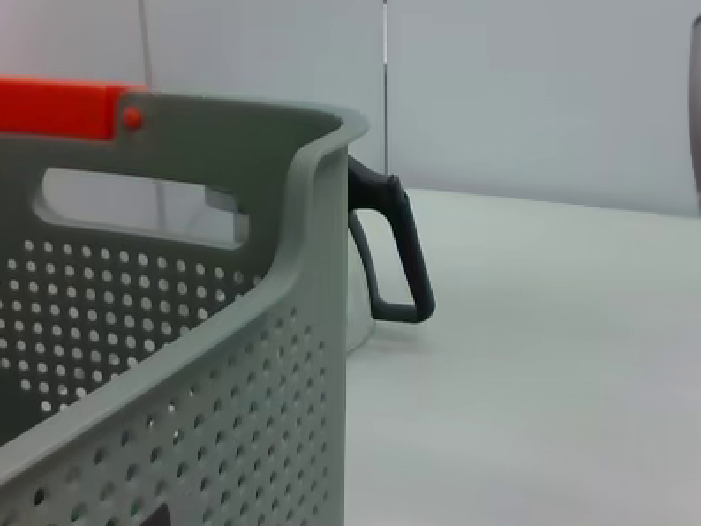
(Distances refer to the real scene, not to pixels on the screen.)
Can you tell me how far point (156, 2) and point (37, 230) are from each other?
22.1cm

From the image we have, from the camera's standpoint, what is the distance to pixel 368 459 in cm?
52.9

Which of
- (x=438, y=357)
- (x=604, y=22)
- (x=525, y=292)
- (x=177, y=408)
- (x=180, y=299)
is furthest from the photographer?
(x=604, y=22)

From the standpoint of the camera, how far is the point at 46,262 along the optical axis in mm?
488

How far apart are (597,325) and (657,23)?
12.74 inches

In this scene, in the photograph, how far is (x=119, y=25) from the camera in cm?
62.4

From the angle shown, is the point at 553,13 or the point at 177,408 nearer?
the point at 177,408

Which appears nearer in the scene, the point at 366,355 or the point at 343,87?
the point at 366,355

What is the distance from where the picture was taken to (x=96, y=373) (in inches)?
19.55

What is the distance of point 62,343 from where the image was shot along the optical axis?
0.50 metres

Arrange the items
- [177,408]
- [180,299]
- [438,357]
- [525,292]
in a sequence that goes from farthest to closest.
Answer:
[525,292], [438,357], [180,299], [177,408]

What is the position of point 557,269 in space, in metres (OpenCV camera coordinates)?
(0.150, 0.004, 0.778)

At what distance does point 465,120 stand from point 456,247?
0.621 feet

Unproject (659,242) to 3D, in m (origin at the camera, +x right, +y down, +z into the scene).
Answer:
(0.238, -0.016, 0.827)

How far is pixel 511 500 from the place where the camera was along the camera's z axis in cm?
49.3

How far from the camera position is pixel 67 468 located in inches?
10.00

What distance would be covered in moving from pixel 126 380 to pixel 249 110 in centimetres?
17.9

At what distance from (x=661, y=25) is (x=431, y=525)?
55.4 centimetres

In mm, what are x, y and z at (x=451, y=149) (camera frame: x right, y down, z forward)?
(92, -105, 987)

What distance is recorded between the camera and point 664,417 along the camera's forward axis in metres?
0.56

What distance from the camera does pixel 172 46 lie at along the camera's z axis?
0.67 m

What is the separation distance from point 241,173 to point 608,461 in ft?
0.76

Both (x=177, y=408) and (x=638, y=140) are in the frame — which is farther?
(x=638, y=140)
